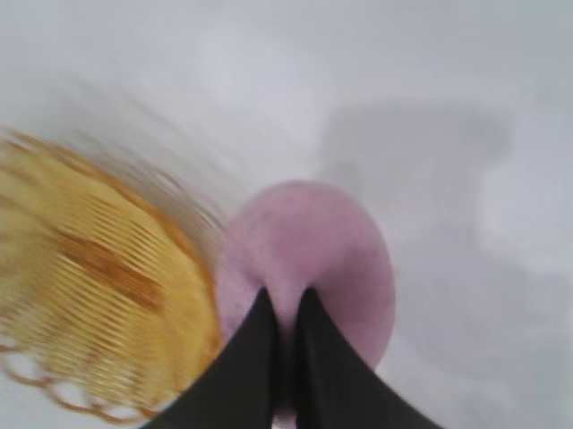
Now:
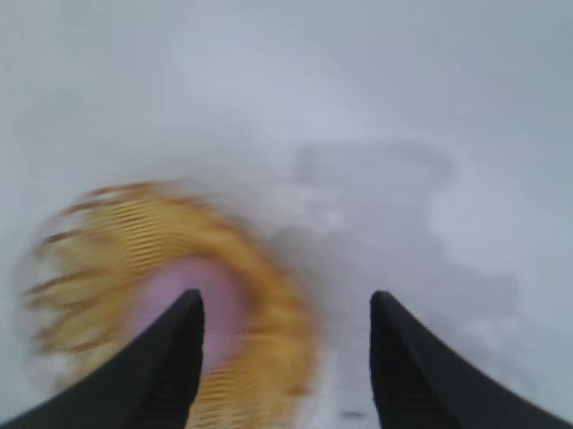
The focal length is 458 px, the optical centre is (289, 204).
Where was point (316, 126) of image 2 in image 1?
[278, 96]
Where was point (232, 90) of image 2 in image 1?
[198, 65]
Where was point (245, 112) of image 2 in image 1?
[210, 85]
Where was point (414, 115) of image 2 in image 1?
[373, 81]
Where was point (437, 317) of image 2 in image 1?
[397, 283]
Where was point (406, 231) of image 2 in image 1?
[366, 198]
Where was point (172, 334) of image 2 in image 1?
on the gripper
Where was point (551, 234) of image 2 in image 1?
[512, 196]
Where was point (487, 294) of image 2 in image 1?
[447, 259]
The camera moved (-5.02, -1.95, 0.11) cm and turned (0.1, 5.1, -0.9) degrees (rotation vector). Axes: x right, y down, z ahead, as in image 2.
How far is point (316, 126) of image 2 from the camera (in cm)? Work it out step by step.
Same point in image 1: (278, 96)
Lens distortion: small
With the camera's turn undone = (278, 96) rotated by (-0.1, -5.1, 0.9) degrees = (239, 96)
Parallax in x = 239 - 316 = -77 px
Pixels from centre = 239 - 289 = -50 px
Depth = (focal length × move right - pixels from centre × move ahead) / parallax = (458 × (-5.02) - (-50) × 0.11) / (-77) = (-2299.16 - (-5.5)) / (-77) = -2293.66 / (-77) = 29.8 cm
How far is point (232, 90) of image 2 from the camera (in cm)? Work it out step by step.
Same point in image 1: (198, 65)
Lens distortion: small
With the camera's turn undone = (198, 65) rotated by (-0.1, -5.1, 0.9) degrees = (157, 61)
Parallax in x = 157 - 232 = -75 px
Pixels from centre = 157 - 289 = -132 px
Depth = (focal length × move right - pixels from centre × move ahead) / parallax = (458 × (-5.02) - (-132) × 0.11) / (-75) = (-2299.16 - (-14.52)) / (-75) = -2284.64 / (-75) = 30.5 cm
